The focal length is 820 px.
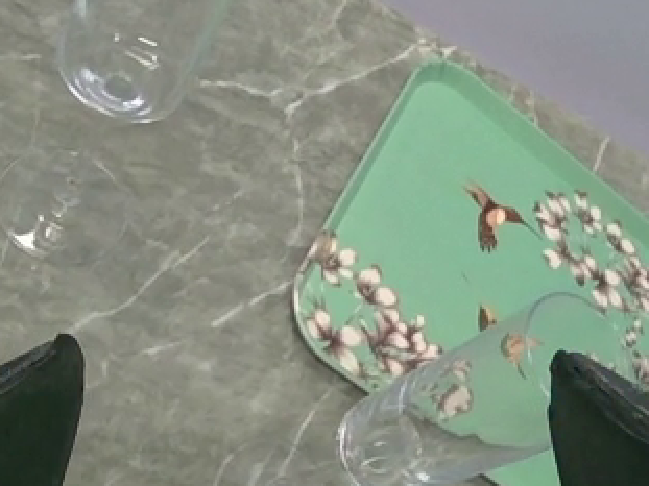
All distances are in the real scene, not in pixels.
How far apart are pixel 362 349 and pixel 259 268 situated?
3.26 inches

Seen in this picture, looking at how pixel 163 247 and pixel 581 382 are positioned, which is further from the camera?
pixel 163 247

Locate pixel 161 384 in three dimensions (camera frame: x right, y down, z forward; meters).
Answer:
(-0.089, 0.078, 0.449)

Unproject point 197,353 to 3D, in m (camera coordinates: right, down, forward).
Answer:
(-0.072, 0.063, 0.467)

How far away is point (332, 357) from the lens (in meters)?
0.505

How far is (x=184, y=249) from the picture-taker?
1.620 feet

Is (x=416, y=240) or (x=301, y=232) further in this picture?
(x=416, y=240)

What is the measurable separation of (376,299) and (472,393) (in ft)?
0.842

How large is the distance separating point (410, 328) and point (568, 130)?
300 mm

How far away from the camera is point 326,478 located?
0.472 meters

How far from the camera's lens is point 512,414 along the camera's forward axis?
27.6cm

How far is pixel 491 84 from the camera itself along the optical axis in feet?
2.339

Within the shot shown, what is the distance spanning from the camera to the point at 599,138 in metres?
0.757

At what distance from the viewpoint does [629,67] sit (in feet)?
2.311

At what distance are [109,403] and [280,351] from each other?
0.358ft

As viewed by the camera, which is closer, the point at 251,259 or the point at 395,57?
the point at 251,259

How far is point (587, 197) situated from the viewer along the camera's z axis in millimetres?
700

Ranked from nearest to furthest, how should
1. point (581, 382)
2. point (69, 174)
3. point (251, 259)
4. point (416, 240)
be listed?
point (581, 382)
point (69, 174)
point (251, 259)
point (416, 240)

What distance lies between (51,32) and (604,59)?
45.3 cm

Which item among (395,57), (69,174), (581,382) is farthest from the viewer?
(395,57)

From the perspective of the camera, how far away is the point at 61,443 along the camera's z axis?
0.464ft

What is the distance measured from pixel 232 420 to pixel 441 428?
18.8cm

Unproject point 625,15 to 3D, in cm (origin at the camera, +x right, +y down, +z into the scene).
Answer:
(24.6, -18.6, 66.5)
